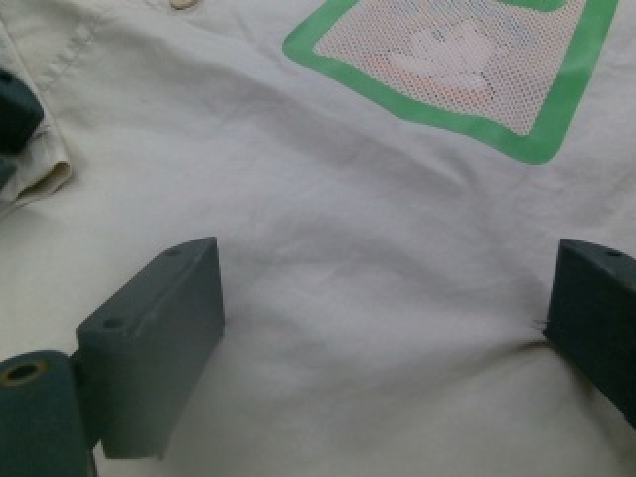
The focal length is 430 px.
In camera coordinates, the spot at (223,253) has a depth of 4 in.
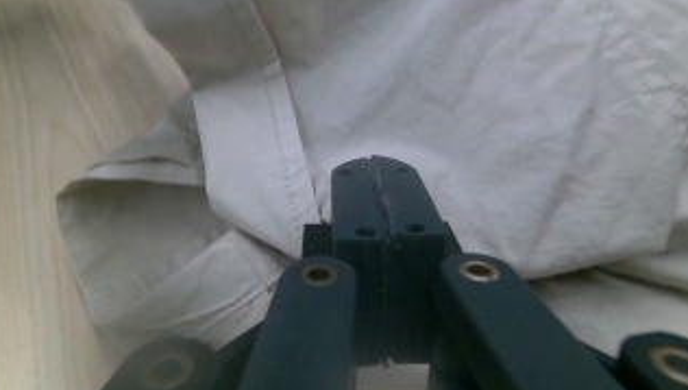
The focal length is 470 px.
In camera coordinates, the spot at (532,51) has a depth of 7 in.
